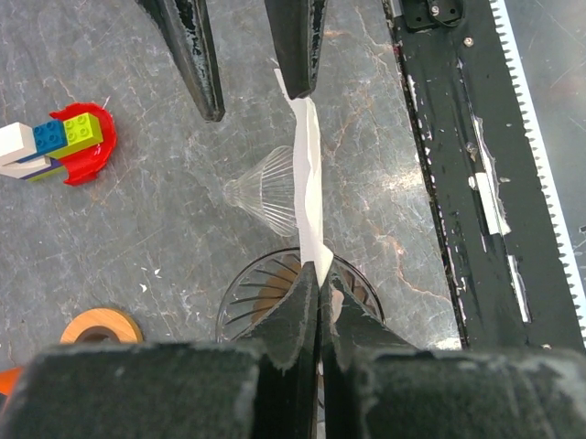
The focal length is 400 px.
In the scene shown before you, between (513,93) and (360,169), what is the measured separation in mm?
193

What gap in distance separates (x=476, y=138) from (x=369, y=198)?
0.14 metres

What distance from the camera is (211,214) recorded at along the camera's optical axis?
485mm

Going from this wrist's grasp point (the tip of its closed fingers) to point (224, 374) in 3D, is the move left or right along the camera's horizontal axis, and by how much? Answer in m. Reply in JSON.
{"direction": "left", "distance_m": 0.016}

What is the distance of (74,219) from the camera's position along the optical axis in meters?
0.52

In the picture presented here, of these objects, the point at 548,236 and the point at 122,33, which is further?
the point at 122,33

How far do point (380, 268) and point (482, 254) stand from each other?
0.11 meters

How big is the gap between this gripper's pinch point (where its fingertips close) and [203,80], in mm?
77

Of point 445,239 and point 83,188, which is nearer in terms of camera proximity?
point 445,239

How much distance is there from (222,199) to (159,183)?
8.5 cm

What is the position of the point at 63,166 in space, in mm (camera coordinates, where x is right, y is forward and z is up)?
(-291, 528, 67)

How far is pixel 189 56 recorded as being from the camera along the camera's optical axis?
10.5cm

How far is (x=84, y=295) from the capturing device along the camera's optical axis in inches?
19.87

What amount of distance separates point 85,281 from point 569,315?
55.5cm

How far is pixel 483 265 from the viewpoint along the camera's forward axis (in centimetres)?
41.3

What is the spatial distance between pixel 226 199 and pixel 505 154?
0.32 meters

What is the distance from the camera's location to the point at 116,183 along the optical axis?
517 mm

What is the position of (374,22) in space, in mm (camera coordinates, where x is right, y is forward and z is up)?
(100, 476, 241)

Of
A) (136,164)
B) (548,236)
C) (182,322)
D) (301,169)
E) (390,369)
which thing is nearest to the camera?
(390,369)

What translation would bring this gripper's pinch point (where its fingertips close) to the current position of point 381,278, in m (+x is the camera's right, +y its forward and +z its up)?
(0.088, 0.286, -0.047)

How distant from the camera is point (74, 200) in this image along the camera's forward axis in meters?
0.53

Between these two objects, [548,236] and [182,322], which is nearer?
[548,236]

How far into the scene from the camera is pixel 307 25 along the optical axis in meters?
0.11

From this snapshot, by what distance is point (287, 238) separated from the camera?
461 millimetres

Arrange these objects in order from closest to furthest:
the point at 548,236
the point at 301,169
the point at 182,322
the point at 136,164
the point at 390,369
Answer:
the point at 390,369, the point at 301,169, the point at 548,236, the point at 182,322, the point at 136,164

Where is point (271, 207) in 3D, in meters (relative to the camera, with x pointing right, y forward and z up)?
(-0.024, 0.468, 0.014)

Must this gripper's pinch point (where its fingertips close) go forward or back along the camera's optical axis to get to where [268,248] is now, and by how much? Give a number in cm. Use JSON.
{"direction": "forward", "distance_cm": 31.6}
